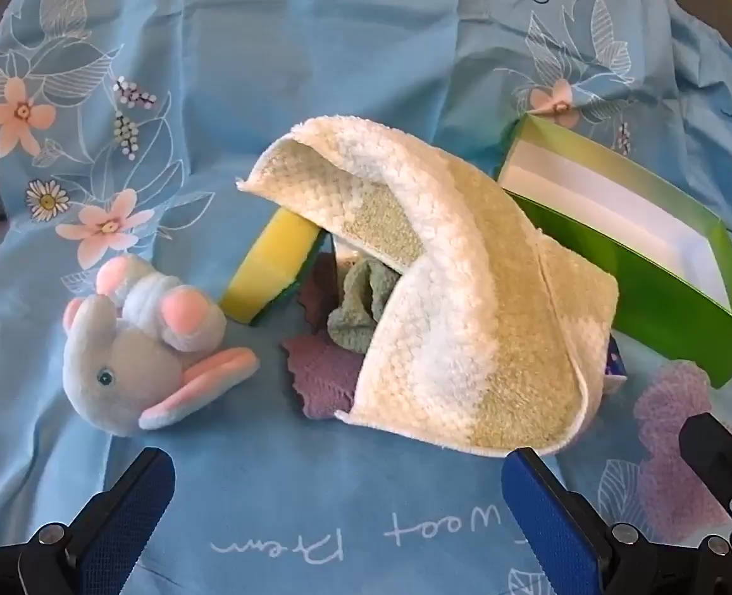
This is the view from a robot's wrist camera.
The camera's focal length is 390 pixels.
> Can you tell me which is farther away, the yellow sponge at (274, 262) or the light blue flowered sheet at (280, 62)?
light blue flowered sheet
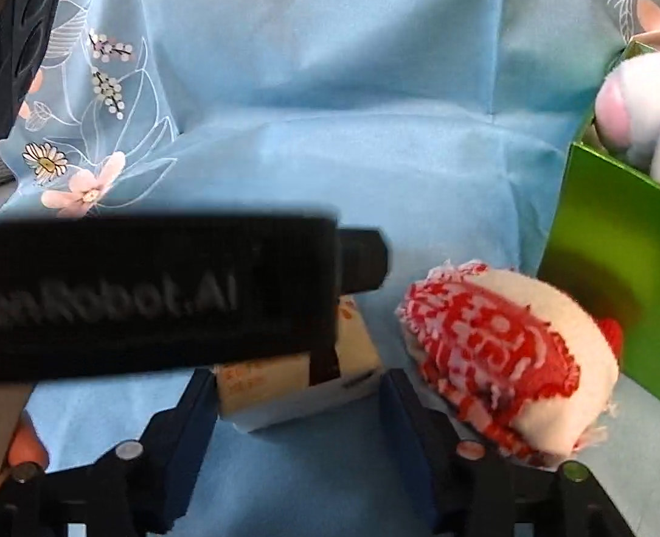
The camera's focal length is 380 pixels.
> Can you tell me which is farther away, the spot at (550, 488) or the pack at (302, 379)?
pack at (302, 379)
